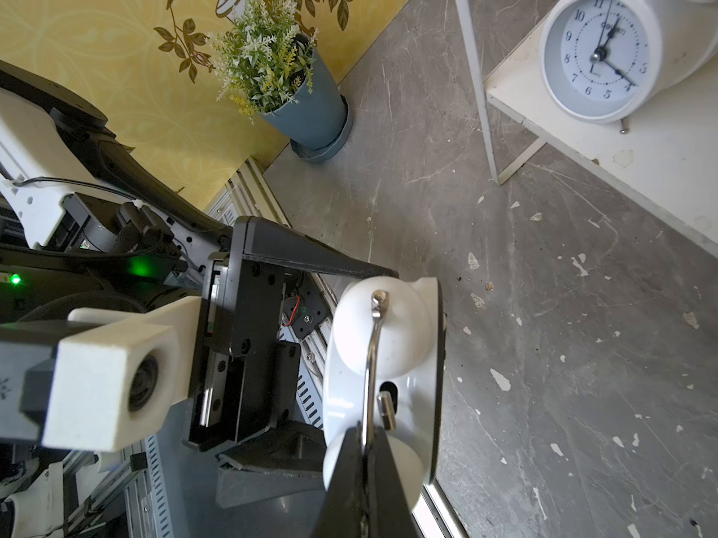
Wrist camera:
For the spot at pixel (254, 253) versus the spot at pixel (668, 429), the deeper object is the spot at pixel (668, 429).
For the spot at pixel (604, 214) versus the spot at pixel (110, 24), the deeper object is the spot at pixel (110, 24).
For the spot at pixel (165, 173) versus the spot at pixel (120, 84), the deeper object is the spot at pixel (165, 173).
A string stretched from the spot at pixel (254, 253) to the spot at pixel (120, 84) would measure fifty-four centimetres.
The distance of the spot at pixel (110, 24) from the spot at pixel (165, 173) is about twenty-three centimetres.
